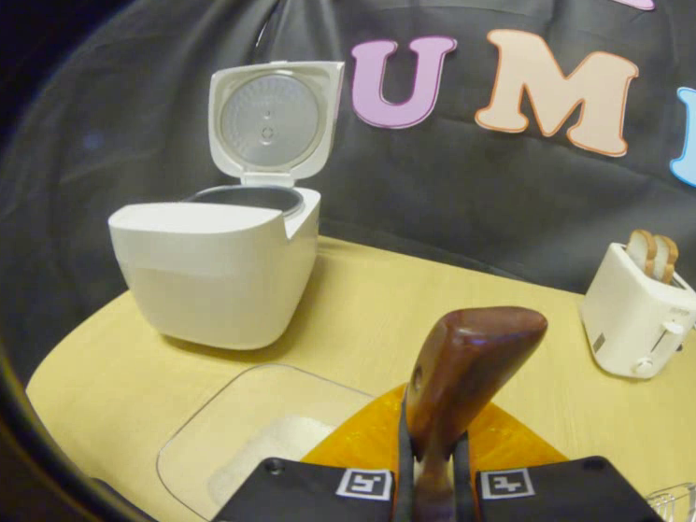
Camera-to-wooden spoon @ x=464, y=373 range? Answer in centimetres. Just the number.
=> 7
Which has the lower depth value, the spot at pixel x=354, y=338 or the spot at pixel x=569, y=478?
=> spot at pixel x=569, y=478
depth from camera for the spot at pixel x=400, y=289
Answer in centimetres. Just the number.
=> 50
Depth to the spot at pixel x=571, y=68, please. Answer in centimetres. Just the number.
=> 39
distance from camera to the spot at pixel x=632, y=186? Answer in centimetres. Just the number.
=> 42
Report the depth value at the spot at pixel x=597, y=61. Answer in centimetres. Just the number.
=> 34
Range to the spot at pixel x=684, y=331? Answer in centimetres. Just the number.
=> 19
